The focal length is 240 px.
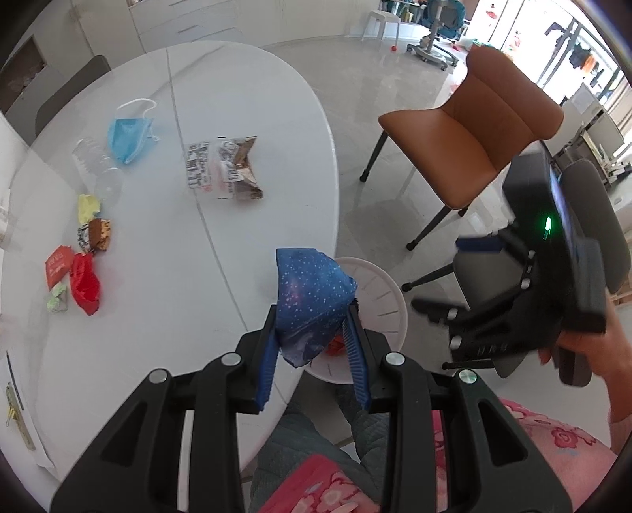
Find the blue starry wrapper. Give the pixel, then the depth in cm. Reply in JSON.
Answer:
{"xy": [312, 292], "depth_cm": 10.2}

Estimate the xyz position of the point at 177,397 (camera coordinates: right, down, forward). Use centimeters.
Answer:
(-4.5, 4.7, 6.3)

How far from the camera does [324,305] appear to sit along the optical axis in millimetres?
100

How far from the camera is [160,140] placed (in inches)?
12.25

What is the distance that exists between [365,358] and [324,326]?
26 millimetres

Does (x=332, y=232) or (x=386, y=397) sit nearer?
(x=386, y=397)

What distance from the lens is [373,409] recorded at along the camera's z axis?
0.219ft

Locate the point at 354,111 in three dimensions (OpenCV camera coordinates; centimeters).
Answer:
(28.8, -97.2, 137.7)

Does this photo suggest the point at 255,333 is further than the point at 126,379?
No

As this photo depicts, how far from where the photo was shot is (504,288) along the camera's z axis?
0.572 m

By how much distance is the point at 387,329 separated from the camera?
0.524 metres

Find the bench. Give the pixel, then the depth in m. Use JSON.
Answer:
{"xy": [221, 99], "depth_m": 0.343}

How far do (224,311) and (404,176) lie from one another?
1.266 metres

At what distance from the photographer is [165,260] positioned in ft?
0.825

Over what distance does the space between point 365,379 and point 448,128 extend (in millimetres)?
1041

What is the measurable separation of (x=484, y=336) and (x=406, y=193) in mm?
1208

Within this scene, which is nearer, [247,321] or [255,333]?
[255,333]

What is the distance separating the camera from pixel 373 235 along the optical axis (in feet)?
3.597

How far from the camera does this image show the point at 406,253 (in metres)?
1.080
